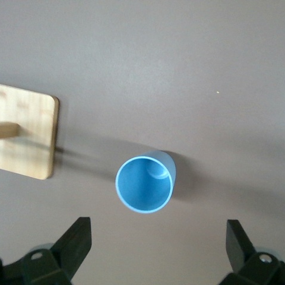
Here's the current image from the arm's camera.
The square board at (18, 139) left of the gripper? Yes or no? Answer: yes
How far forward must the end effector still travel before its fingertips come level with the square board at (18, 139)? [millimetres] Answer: In the pointing direction, the distance still to close between the jaws and the square board at (18, 139) is 268 millimetres.
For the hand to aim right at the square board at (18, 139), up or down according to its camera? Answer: In this camera frame, the fingers aim at the square board at (18, 139) once they move up.
